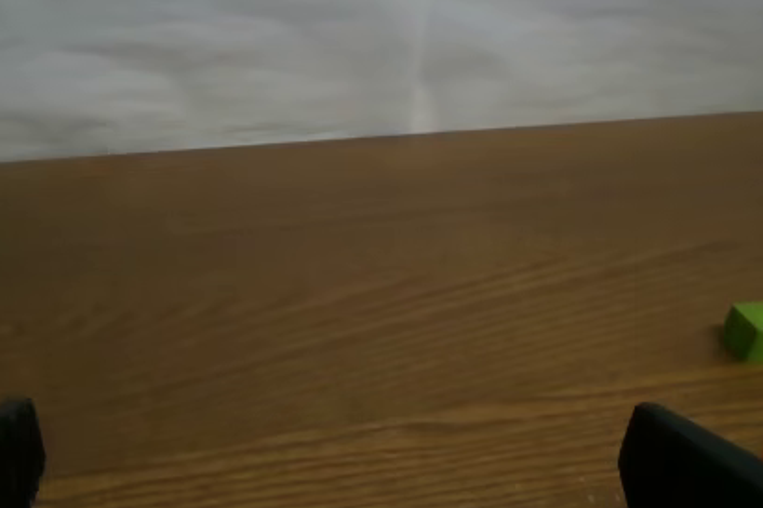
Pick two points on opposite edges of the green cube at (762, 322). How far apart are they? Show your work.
Actual size ~ 3.7 cm
Endpoints: (762, 302), (762, 361)
Size in pixels = 361 - 302 = 59 px
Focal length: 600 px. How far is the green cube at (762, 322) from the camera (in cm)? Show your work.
Depth = focal length * actual size / size in pixels = 600 * 3.7 / 59 = 37.6 cm
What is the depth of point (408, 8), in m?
0.609
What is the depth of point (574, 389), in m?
0.346
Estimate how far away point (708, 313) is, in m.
0.410
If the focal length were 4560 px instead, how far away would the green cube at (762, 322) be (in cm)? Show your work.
Depth = focal length * actual size / size in pixels = 4560 * 3.7 / 59 = 286.0 cm
